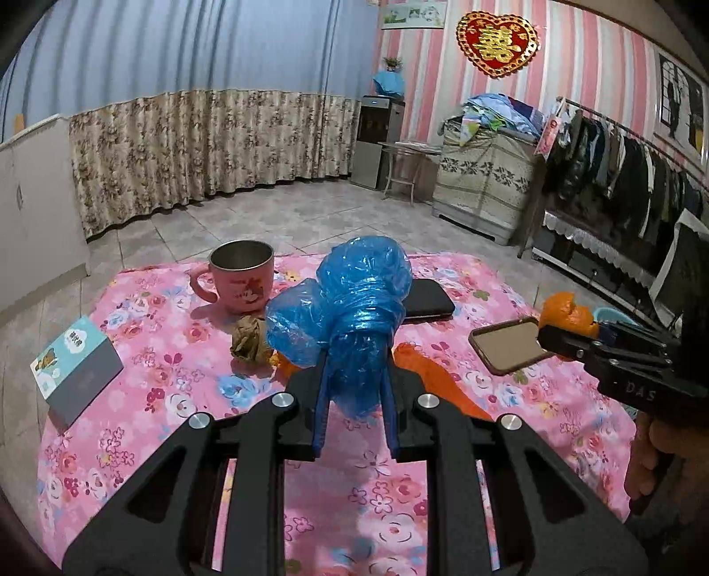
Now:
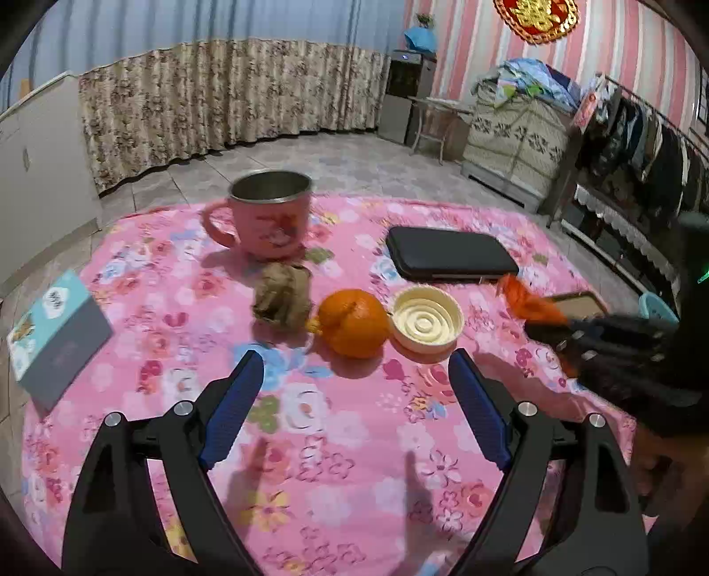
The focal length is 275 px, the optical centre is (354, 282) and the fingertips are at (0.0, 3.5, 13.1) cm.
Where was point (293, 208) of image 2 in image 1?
[259, 274]
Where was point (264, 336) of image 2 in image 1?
[240, 370]
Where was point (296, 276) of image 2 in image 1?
[260, 326]
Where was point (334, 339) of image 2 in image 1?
[289, 370]
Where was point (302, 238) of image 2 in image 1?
[268, 294]
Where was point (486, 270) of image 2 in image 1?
[423, 311]
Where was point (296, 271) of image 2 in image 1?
[260, 322]
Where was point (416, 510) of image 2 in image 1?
[352, 494]
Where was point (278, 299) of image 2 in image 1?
[249, 342]
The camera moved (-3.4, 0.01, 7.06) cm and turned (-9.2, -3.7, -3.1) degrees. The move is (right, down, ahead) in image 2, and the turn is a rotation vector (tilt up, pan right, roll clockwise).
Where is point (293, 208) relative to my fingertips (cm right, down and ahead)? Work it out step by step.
Same point in image 1: (259, 274)
Lens distortion: too large to triangulate
Depth ≈ 22.0 cm
Right of the camera ≈ -5.1 cm
Down from the camera ≈ -6.1 cm
Offset = (right, down, depth) - fingertips = (-5.1, -6.1, 22.0) - (0.0, 3.5, 13.1) = (-5.1, -9.6, 8.9) cm
Is that point where the fingertips would close? no
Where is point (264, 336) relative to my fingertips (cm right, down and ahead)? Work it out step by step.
Same point in image 1: (240, 370)
Lens distortion: too large to triangulate
Depth ≈ 19.7 cm
Right of the camera ≈ -6.8 cm
Down from the camera ≈ 4.1 cm
Offset = (right, down, depth) - fingertips = (-6.8, 4.1, 19.7) - (0.0, 3.5, 13.1) = (-6.8, 0.6, 6.6) cm
Is that point where the fingertips would close? no
